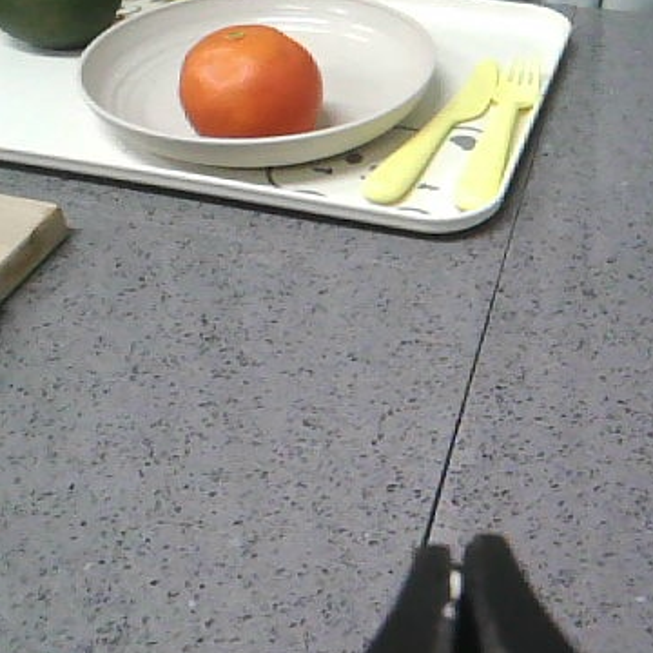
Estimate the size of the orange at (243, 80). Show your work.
True size ≈ 7.1 cm
Opposite edges: (180, 80), (321, 80)
Size in pixels = 321 - 180 = 141 px
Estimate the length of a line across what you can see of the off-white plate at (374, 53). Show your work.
True size ≈ 19.6 cm
Opposite edges: (80, 77), (430, 77)
Size in pixels = 430 - 80 = 350 px
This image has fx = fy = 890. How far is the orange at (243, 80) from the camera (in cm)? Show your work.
Distance from the camera = focal length * true size / size in pixels = 890 * 7.1 / 141 = 44.8 cm
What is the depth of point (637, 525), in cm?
31.4
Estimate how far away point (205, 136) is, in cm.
46.3
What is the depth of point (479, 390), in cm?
36.1
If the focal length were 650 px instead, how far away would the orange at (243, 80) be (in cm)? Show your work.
Distance from the camera = focal length * true size / size in pixels = 650 * 7.1 / 141 = 32.7 cm
